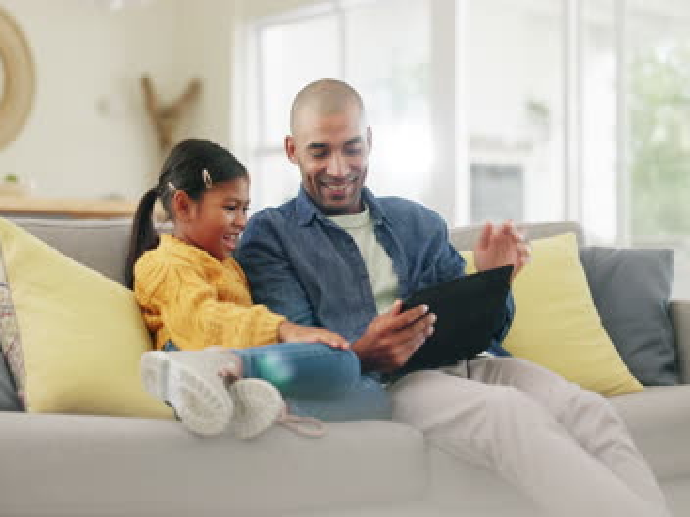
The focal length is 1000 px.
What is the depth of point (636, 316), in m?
2.453
